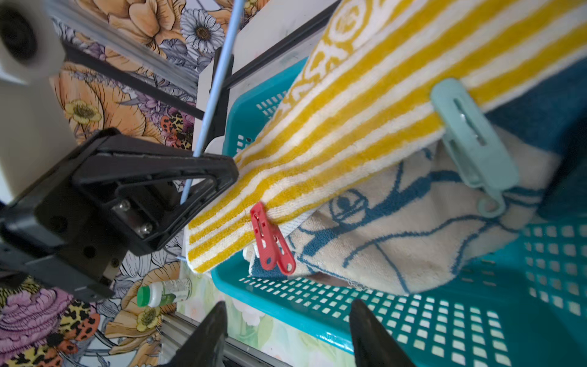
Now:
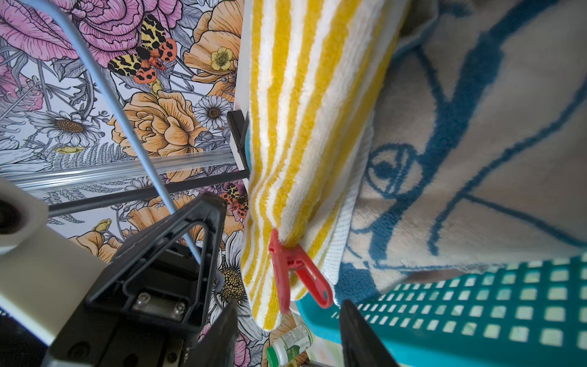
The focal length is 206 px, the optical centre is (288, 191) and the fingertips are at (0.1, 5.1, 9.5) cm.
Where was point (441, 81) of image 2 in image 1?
[401, 179]
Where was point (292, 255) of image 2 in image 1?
[273, 231]
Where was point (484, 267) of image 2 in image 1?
[360, 286]
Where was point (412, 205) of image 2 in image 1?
[346, 233]
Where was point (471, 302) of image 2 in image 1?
[342, 302]
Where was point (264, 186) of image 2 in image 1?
[276, 170]
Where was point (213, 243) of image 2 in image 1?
[208, 195]
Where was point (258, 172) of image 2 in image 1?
[267, 152]
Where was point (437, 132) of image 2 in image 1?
[384, 203]
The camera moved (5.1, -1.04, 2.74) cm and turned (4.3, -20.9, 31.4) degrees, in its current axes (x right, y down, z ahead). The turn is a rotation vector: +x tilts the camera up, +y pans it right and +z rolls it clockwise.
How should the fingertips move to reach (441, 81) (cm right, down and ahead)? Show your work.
Match in image 1: (401, 179)
Lens distortion: small
With the camera's turn undone = (401, 179) rotated by (-4.3, 20.9, -31.4) degrees = (493, 94)
Shift in x = 493 - 441 = 52 px
Pixels from centre = 493 - 288 = 205 px
Depth = (focal length * move right - pixels from centre * move ahead) / shift = (206 * 5.1 - 205 * 2.74) / 52 = (1050.6 - 561.7) / 52 = 488.9 / 52 = 9.4 cm
Right of the camera ~ 7.0 cm
Down from the camera ~ -4.7 cm
From the fingertips = (right, down, depth) - fingertips = (7.0, -4.7, 9.4) - (0.1, 5.1, 9.5) = (6.9, -9.8, -0.1) cm
Between the fingers? no
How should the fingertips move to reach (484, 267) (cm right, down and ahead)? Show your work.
Match in image 1: (360, 286)
Lens distortion: small, but non-square pixels can throw off triangulation
Depth by eye ~ 13.5 cm
Right of the camera ~ 12.9 cm
Down from the camera ~ 4.6 cm
From the fingertips = (right, down, depth) - fingertips = (12.9, 4.6, 13.5) - (0.1, 5.1, 9.5) = (12.8, -0.5, 4.0) cm
Between the fingers? no
